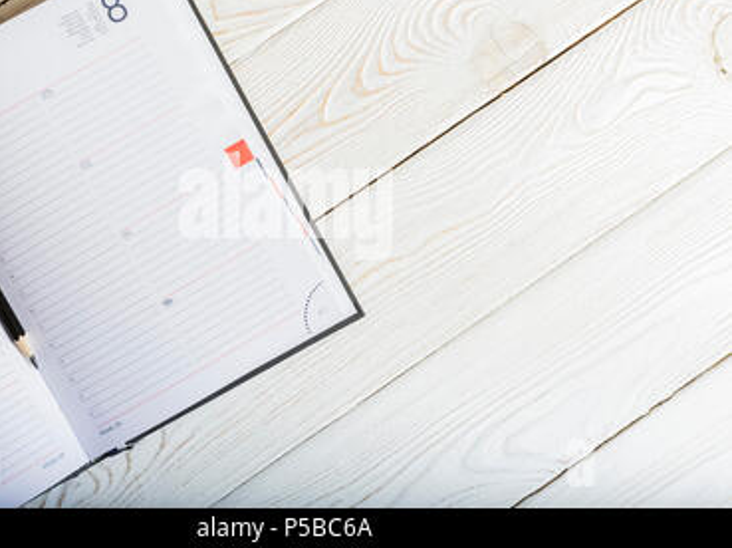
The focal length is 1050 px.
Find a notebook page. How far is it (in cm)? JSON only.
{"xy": [125, 199], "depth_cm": 52.5}
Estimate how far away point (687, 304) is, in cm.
56.8
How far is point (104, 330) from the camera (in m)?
0.525
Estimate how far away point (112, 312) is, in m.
0.525
